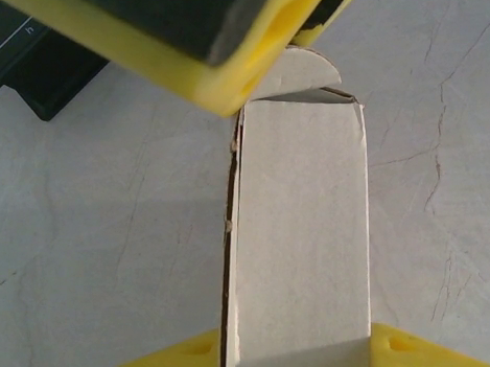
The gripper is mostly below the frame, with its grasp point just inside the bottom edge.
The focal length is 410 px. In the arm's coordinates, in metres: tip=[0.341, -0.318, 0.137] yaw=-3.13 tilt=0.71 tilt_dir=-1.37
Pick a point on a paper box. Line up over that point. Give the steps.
Paper box: pixel (299, 256)
Going straight down, the gripper lands at: (298, 350)
Offset right in the image: about 0.003 m
Offset up in the image: about 0.020 m
Image right, in the arm's axes = (cos(yaw), sin(yaw)) = (cos(-3.13), sin(-3.13)) = (-1.000, -0.012)
Image up, in the arm's axes = (-sin(yaw), cos(yaw)) = (0.012, -1.000)
Move = offset right * image right + offset up * image up = 0.003 * (-1.000, -0.012) + 0.020 * (0.012, -1.000) = (-0.003, -0.020) m
Goal = tip + move = (0.341, -0.318) + (-0.003, -0.020) = (0.338, -0.338) m
Length of the move = sqrt((-0.003)^2 + (-0.020)^2) = 0.02022 m
Lined up before moving (within 0.02 m)? 0.02022 >= 0.02, so no
